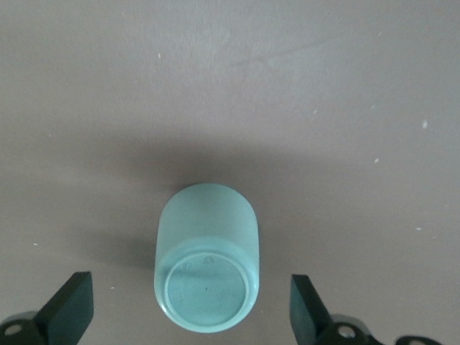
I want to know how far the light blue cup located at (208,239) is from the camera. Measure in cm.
17.7

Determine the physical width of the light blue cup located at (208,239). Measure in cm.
5.7

